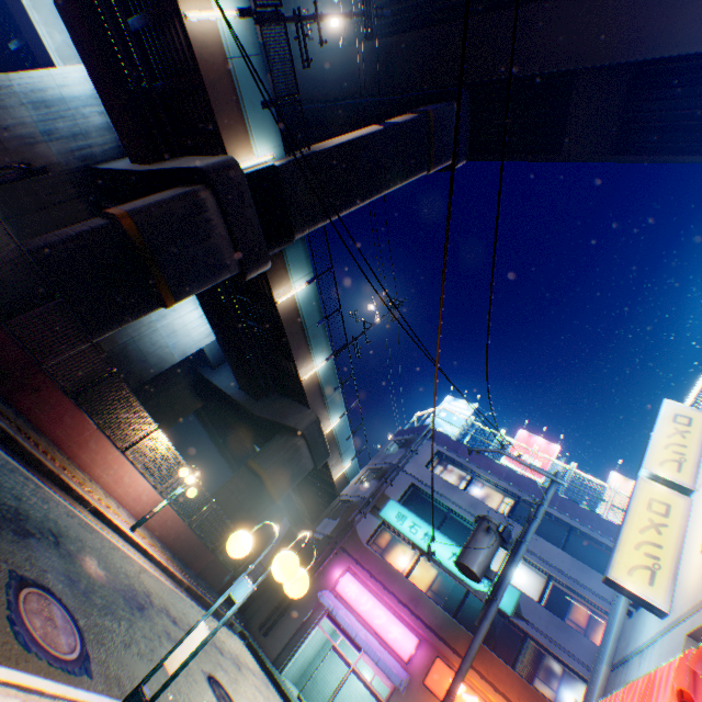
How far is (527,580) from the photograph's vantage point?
17.7 metres

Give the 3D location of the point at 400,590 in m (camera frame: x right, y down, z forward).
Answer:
(2.51, 12.05, 17.64)

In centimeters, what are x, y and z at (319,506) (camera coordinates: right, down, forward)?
(-290, 1440, 3256)

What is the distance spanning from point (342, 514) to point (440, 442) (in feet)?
26.4

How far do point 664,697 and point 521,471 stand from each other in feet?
77.9

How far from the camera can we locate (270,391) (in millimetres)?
23031

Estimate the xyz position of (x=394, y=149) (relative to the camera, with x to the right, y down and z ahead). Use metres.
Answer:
(2.24, -10.38, 18.11)

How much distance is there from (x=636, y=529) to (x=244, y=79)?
16936mm

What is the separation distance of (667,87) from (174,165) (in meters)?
21.6

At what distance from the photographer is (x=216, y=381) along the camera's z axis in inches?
969

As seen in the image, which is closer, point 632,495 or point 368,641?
point 632,495

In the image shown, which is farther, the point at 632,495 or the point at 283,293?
the point at 283,293

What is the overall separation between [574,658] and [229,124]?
25226 millimetres

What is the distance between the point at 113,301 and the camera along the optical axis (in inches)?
433

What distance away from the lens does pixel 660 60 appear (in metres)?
15.5

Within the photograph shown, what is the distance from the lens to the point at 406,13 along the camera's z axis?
69.0ft

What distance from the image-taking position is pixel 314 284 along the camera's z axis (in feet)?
59.1

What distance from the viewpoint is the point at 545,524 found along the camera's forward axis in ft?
64.4

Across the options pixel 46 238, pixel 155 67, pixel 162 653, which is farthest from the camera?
pixel 155 67

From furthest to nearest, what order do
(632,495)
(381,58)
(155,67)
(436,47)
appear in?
(381,58)
(436,47)
(155,67)
(632,495)

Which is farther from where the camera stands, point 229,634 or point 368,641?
point 368,641

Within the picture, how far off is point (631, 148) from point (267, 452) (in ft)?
82.0

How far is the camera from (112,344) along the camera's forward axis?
2008 cm
